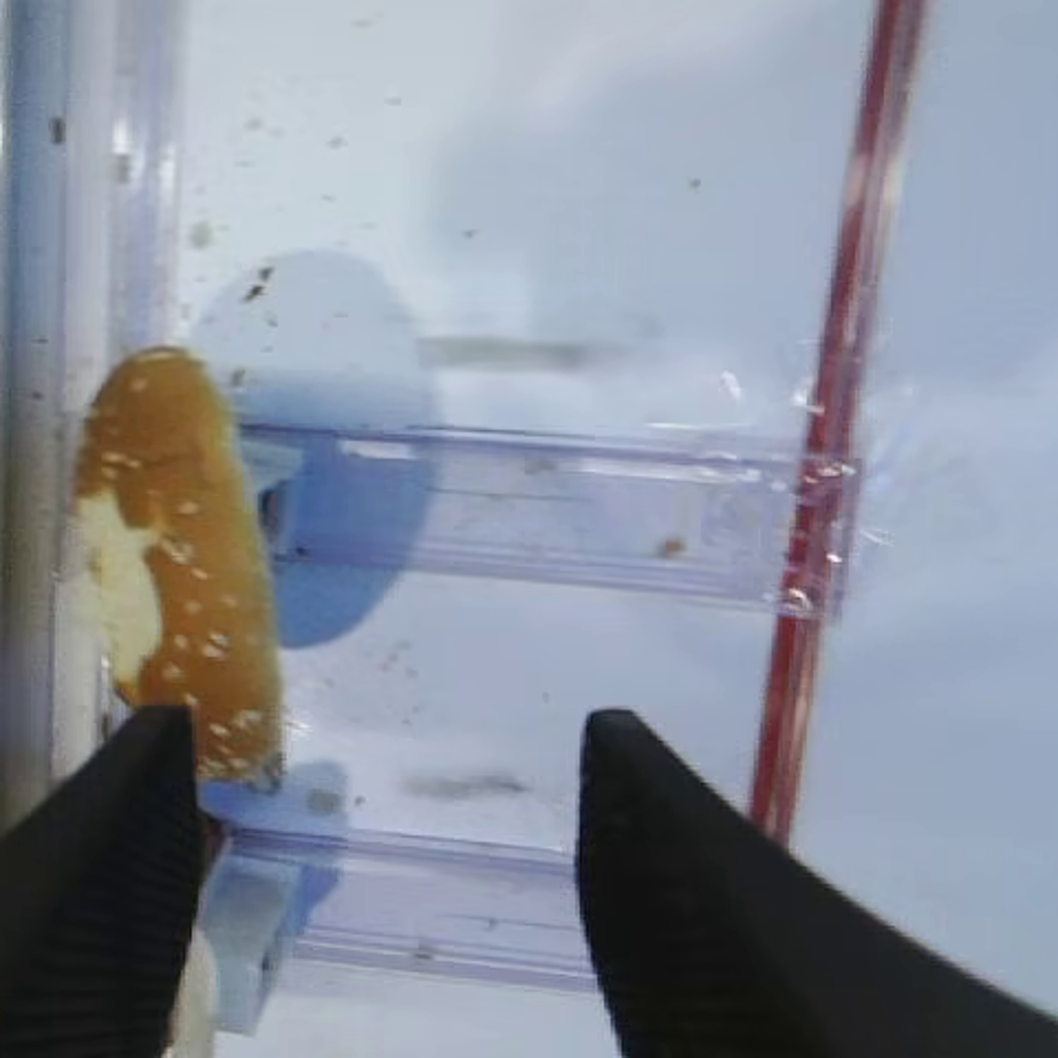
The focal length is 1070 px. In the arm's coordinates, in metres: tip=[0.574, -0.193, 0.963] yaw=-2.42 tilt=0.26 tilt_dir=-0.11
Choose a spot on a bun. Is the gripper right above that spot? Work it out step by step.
Bun: at (166, 497)
Going straight down, the gripper lands at: (490, 520)
Error right in the image: about -0.052 m
Error up in the image: about 0.018 m
Image right, in the arm's axes = (cos(yaw), sin(yaw)) = (cos(-2.42), sin(-2.42)) = (-0.751, -0.661)
Image up, in the arm's axes = (-sin(yaw), cos(yaw)) = (0.661, -0.751)
Move = error right * image right + error up * image up = -0.052 * (-0.751, -0.661) + 0.018 * (0.661, -0.751) = (0.051, 0.021) m
Goal = tip + move = (0.574, -0.193) + (0.051, 0.021) = (0.625, -0.172) m
Distance to move = sqrt(0.051^2 + 0.021^2) = 0.055 m
Lined up (within 0.02 m)? 0.055 >= 0.02, so no
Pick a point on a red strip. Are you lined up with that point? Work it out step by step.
Red strip: at (821, 497)
Going straight down, the gripper lands at: (490, 520)
Error right in the image: about 0.076 m
Error up in the image: about 0.008 m
Image right, in the arm's axes = (cos(yaw), sin(yaw)) = (cos(-2.42), sin(-2.42)) = (-0.751, -0.661)
Image up, in the arm's axes = (-sin(yaw), cos(yaw)) = (0.661, -0.751)
Move = error right * image right + error up * image up = 0.076 * (-0.751, -0.661) + 0.008 * (0.661, -0.751) = (-0.052, -0.056) m
Goal = tip + move = (0.574, -0.193) + (-0.052, -0.056) = (0.522, -0.249) m
Distance to move = sqrt((-0.052)^2 + (-0.056)^2) = 0.076 m
Lined up (within 0.02 m)? 0.076 >= 0.02, so no
